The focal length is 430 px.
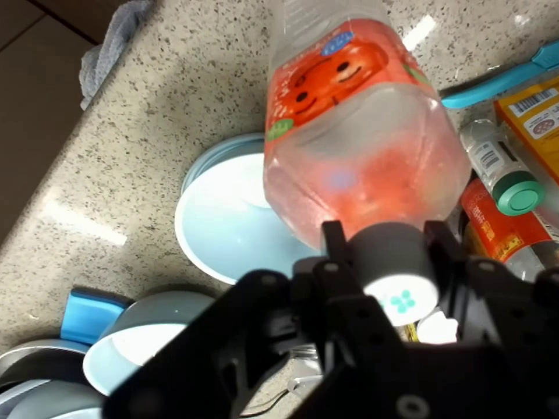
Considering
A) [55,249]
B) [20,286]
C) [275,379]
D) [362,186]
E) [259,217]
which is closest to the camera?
[362,186]

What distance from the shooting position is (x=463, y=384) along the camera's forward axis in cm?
8.2

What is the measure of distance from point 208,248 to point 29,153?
493 millimetres

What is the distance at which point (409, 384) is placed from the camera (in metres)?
0.07

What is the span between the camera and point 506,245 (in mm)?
406

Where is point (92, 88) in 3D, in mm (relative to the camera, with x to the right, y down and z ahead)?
(-207, -135, 491)

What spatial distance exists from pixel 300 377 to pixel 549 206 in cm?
45.7

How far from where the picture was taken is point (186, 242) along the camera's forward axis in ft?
1.45

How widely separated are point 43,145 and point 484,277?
853mm

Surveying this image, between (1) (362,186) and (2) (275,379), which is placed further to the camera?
(2) (275,379)

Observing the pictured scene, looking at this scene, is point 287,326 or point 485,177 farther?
point 485,177

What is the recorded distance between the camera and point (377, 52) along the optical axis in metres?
0.19

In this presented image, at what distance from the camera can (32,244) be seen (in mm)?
544

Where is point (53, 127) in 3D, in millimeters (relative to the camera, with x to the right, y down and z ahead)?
(-431, -157, 853)

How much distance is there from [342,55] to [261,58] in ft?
0.72

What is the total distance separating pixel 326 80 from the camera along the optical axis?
193 millimetres

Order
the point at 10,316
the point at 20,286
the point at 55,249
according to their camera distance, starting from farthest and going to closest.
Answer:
the point at 10,316 → the point at 20,286 → the point at 55,249

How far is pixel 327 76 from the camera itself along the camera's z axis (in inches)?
7.62

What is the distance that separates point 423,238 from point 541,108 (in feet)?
1.09

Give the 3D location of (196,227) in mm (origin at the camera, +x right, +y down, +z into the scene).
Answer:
(-84, 19, 445)

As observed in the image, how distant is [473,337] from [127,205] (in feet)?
1.51

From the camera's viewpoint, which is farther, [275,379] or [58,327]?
[275,379]

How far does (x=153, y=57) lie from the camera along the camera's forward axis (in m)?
0.40
